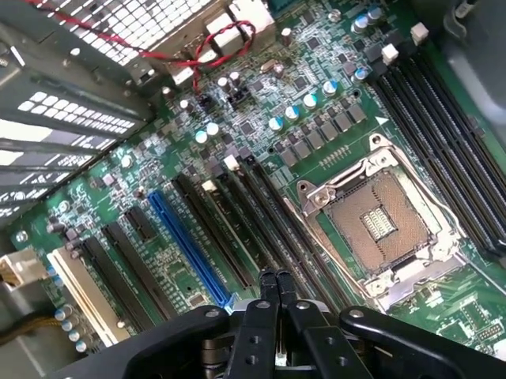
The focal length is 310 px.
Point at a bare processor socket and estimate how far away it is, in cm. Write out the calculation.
Position in the image: (379, 226)
Edge pixels: (344, 169), (423, 280)
Size in the image = √((423 − 344)² + (280 − 169)²) = 136 px
Physical size ≈ 8.6 cm
Depth = focal length × physical size / size in the image = 310 × 8.6 / 136 = 19.6 cm
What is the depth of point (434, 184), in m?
0.20
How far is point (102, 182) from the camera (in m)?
0.22
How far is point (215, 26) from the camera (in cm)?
18.0
